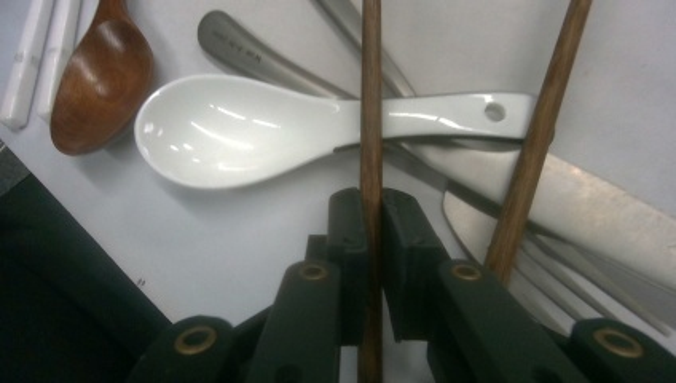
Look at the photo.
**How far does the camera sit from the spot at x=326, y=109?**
4.5 inches

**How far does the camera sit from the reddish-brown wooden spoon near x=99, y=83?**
5.3 inches

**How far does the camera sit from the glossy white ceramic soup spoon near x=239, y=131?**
4.8 inches

